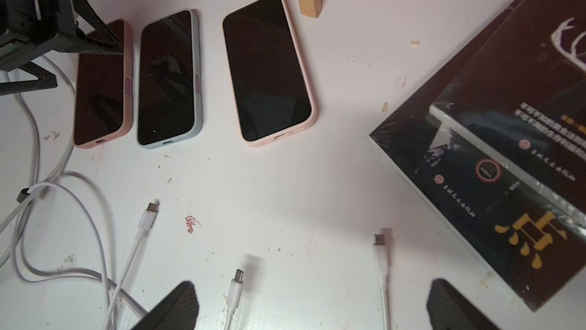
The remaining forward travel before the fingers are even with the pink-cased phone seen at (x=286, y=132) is 16cm.
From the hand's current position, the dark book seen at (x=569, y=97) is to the right.
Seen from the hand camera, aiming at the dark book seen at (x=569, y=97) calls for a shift up.
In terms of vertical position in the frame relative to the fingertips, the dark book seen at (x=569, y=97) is further up.
